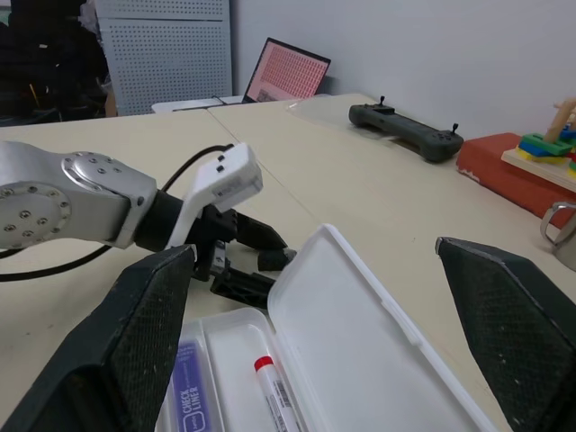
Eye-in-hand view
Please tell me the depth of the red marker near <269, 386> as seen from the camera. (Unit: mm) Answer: ~235 millimeters
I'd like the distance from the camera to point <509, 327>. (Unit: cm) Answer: ~7.1 centimeters
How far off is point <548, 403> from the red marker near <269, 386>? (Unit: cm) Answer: ~19.9 centimeters
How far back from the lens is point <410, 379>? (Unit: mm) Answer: ~176 millimeters
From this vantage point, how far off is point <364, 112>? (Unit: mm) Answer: ~693 millimeters
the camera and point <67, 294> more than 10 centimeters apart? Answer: yes
